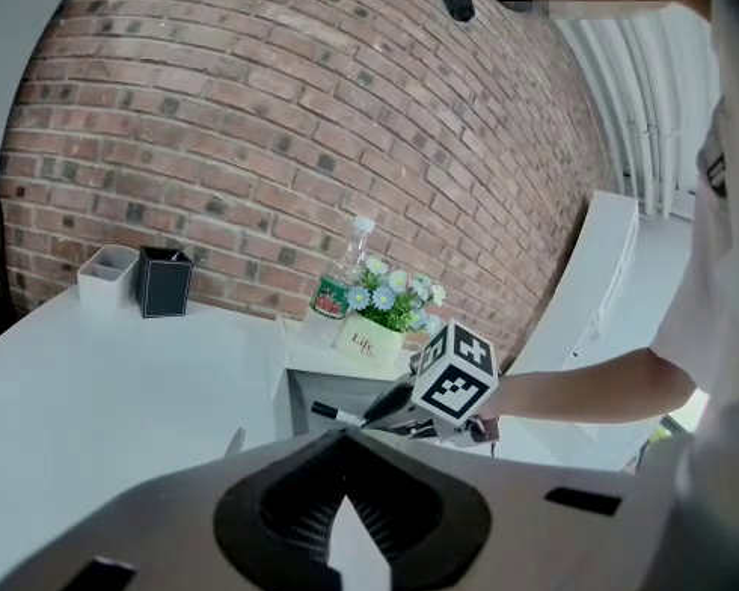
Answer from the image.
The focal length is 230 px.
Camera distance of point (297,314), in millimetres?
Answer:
It's about 586 millimetres away.
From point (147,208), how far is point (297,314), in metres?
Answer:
That's roughly 0.444 metres.
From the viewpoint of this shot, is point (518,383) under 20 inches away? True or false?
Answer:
True
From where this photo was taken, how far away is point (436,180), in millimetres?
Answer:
It's 620 millimetres away.
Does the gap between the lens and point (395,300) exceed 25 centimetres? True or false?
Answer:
True
